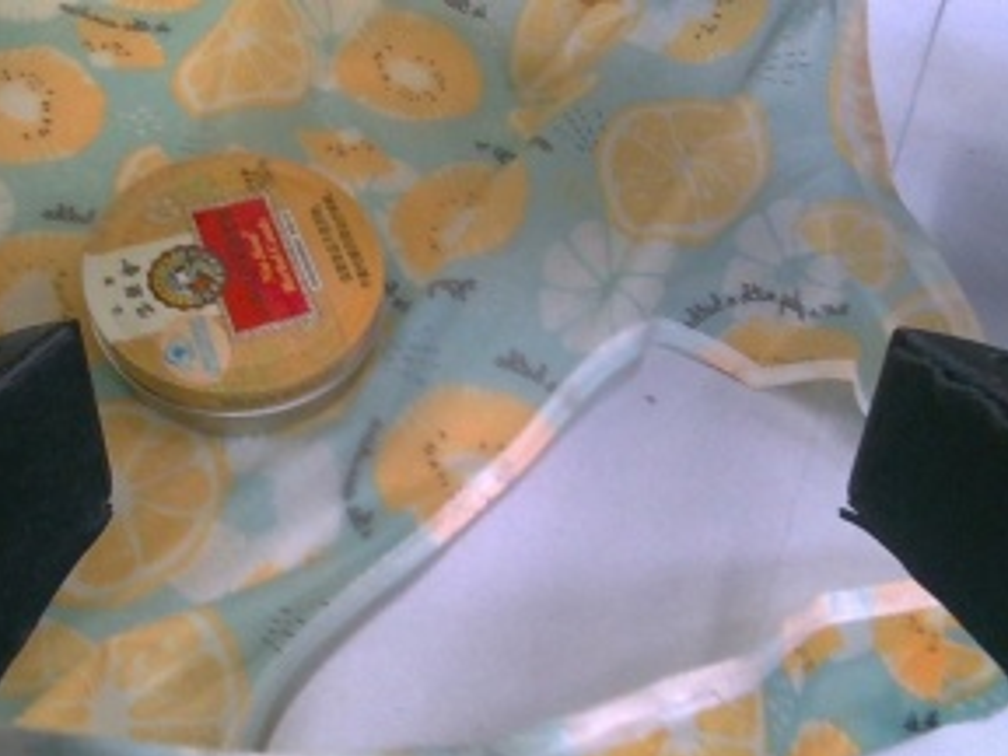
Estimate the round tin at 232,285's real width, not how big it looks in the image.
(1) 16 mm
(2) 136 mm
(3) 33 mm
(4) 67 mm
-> (4)
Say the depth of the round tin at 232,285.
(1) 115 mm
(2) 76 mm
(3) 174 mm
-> (3)
